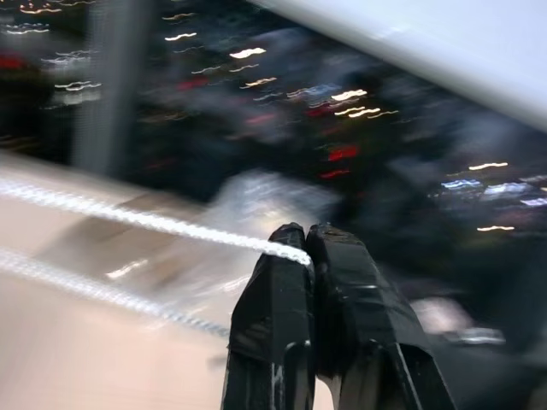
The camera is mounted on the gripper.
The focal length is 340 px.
Query: I'd like to know the distance between point [200, 87] and point [232, 339].
A: 92.0 centimeters B: 202.0 centimeters
Result: A
Query: which one closer to camera, point [104, 121] or point [318, 267]?
A: point [104, 121] B: point [318, 267]
Result: B
Query: Let me know the depth of point [200, 87].
A: 154.3 centimeters B: 89.7 centimeters C: 52.1 centimeters
Result: B
Query: Relative to the camera, is point [232, 339] nearer than point [539, 328]?
A: Yes B: No
Result: A
Query: What is the Euclidean distance between point [539, 328] and point [318, 267]?
A: 220.8 centimeters B: 45.8 centimeters C: 100.5 centimeters D: 485.2 centimeters
Result: C
Query: Point [81, 148] is how far from the camera?
A: 44.3 centimeters B: 78.8 centimeters
Result: B
Query: Less than 36 centimeters from the camera: is that where point [149, 34] is?
A: Yes B: No
Result: B
